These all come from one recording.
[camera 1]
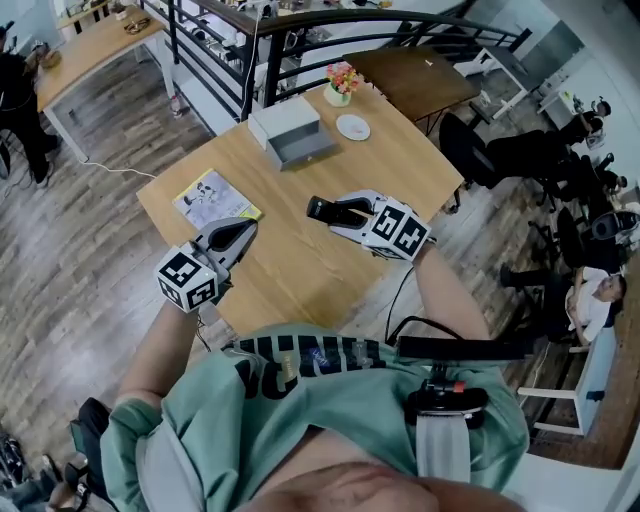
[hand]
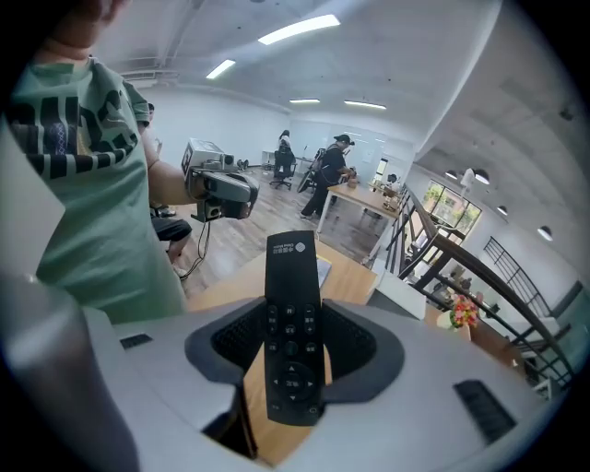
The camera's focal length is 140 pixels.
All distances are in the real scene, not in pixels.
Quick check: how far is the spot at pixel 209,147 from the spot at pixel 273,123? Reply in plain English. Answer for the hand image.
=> The segment joining the spot at pixel 209,147 and the spot at pixel 273,123 has a length of 681 cm.
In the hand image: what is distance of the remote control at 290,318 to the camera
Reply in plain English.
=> The distance between the lens and the remote control at 290,318 is 10 cm.
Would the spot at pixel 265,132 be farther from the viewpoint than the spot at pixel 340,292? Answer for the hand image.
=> Yes.
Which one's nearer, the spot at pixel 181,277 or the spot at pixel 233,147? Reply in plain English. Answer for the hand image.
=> Comparing the spot at pixel 181,277 with the spot at pixel 233,147, the nearer to the camera is the spot at pixel 181,277.
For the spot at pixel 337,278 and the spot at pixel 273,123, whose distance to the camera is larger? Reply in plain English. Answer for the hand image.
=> Of the spot at pixel 337,278 and the spot at pixel 273,123, the one farther from the camera is the spot at pixel 273,123.
